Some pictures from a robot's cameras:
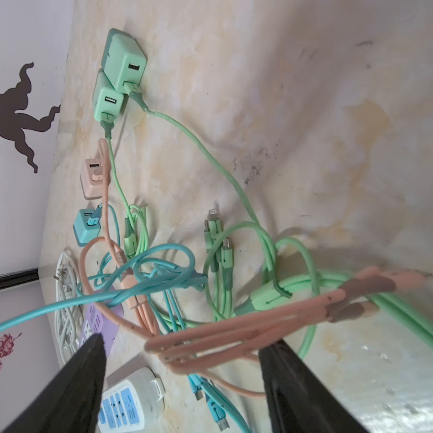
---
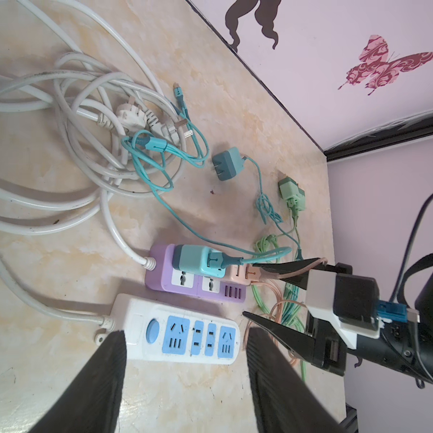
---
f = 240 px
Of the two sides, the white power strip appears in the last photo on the left.
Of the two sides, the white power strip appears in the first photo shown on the left.
